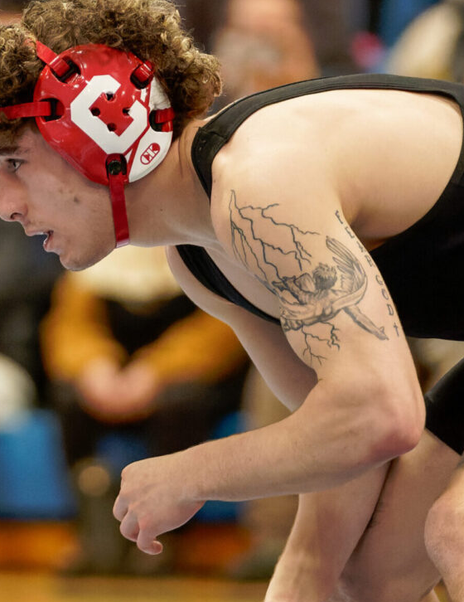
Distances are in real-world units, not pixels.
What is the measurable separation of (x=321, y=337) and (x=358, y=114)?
559 mm

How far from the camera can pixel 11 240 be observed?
1184cm

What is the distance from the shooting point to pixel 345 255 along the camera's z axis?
4252 millimetres

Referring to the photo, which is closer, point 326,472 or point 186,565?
point 326,472

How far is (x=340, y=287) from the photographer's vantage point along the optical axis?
13.9ft

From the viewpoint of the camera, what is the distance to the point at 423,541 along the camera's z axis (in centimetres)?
532

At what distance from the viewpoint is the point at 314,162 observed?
4.35m

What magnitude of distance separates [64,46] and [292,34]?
6.52m

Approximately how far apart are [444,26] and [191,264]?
6896 millimetres

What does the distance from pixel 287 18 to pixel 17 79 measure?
268 inches

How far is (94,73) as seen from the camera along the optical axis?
492 centimetres

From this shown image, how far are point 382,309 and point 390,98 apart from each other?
2.20 feet

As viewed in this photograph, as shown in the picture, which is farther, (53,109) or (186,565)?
(186,565)

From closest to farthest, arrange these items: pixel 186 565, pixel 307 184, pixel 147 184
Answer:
1. pixel 307 184
2. pixel 147 184
3. pixel 186 565

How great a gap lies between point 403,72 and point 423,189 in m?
7.61

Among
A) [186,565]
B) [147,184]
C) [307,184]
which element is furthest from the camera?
[186,565]

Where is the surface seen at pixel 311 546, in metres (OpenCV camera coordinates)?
(0.17, 0.52, 5.48)

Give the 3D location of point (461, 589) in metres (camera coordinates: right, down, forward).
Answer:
(0.38, 0.48, 4.30)

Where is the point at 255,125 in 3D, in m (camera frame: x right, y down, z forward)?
(0.04, -0.31, 4.52)

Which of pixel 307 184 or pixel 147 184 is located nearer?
pixel 307 184

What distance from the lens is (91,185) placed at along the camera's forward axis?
16.5 feet

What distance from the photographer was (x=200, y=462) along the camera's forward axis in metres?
4.55

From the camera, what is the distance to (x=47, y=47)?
5.00m
